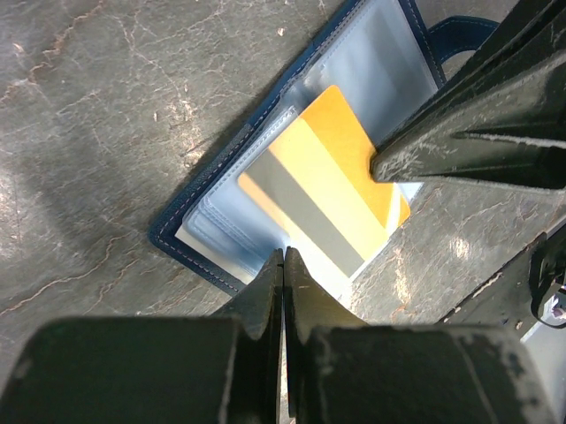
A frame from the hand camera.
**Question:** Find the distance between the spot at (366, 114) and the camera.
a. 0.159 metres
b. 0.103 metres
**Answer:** a

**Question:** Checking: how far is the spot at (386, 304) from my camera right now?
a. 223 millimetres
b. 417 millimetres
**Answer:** a

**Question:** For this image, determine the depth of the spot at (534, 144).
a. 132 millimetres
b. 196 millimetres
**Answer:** a

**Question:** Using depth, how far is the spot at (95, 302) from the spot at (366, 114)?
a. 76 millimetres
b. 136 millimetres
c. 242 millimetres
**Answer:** b

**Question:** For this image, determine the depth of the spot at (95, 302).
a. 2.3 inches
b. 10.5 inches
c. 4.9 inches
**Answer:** c

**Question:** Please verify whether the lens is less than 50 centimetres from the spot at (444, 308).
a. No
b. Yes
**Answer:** b

